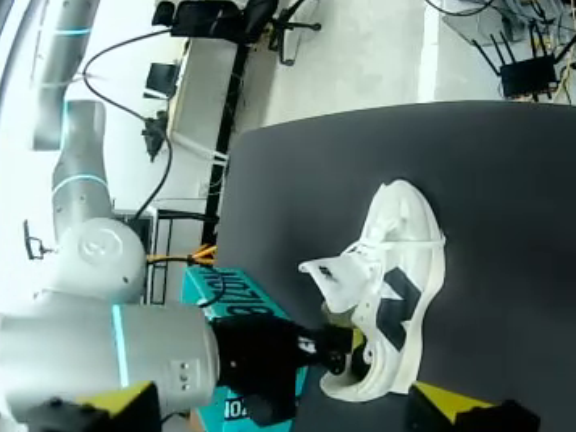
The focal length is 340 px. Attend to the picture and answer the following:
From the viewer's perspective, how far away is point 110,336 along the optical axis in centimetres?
21.1

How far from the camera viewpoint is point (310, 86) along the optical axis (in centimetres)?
223.0

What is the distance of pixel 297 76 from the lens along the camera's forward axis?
7.818ft

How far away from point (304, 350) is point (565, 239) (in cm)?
29.0

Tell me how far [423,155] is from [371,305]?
8.71 inches

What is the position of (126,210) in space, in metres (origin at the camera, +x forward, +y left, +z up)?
(2.960, 1.513, 0.093)

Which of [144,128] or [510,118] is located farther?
[144,128]

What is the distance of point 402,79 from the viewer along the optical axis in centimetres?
149.7

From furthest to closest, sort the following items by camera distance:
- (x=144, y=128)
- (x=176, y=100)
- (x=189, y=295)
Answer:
1. (x=144, y=128)
2. (x=176, y=100)
3. (x=189, y=295)

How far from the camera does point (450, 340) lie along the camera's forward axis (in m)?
0.360

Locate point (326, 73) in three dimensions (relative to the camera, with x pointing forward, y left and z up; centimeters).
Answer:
(206.9, -25.2, 93.6)

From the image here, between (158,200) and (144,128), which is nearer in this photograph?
(144,128)

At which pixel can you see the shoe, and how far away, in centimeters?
(396,284), 36.9 centimeters

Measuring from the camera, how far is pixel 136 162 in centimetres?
296.6

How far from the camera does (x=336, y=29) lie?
6.639 feet

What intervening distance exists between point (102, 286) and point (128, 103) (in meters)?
3.087

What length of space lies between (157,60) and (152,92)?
39.4 cm

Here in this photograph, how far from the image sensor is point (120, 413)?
0.069 m
